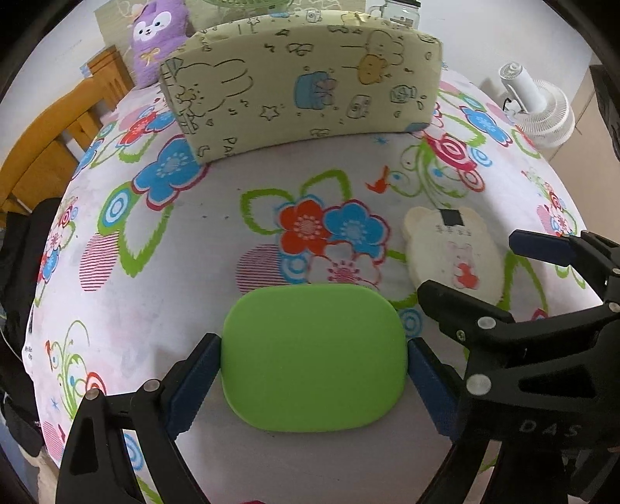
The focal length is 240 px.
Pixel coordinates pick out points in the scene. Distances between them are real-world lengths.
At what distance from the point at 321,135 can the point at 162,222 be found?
13.9 centimetres

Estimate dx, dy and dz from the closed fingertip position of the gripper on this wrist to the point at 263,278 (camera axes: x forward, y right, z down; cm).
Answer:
(0.0, -2.7, -3.0)

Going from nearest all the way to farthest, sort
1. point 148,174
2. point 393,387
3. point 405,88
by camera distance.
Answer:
1. point 393,387
2. point 405,88
3. point 148,174

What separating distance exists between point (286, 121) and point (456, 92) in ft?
1.017

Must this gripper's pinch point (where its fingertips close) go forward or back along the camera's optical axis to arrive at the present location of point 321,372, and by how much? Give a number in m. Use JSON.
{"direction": "back", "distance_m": 0.030}

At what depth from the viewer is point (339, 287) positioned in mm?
115

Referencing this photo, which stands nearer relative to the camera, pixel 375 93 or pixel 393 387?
pixel 393 387

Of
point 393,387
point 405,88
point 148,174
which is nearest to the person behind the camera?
point 393,387

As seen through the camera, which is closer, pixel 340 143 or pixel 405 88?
pixel 405 88

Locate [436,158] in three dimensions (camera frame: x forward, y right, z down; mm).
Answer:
(170, 108, -97)

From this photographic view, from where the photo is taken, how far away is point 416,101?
0.142 meters

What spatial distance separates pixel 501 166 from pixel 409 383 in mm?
234

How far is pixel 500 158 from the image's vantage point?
0.179m

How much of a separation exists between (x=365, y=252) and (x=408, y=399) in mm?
87

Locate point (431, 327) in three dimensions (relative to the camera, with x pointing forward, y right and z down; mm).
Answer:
(119, 67, 32)

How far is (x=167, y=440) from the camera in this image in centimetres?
4.6

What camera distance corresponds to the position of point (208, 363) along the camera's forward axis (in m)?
0.094

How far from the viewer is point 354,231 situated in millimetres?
142

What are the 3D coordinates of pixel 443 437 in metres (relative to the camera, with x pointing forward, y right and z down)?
(0.095, 0.075, 0.095)

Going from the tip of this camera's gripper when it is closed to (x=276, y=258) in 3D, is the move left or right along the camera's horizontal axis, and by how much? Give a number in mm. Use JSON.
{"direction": "left", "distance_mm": 21}

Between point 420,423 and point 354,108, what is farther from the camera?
point 354,108

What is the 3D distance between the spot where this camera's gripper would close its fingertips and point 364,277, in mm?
42

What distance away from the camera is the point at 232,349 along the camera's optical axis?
105mm

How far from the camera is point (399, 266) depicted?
13.3 cm

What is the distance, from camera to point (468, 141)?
18.5 cm

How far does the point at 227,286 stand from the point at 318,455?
0.106 meters
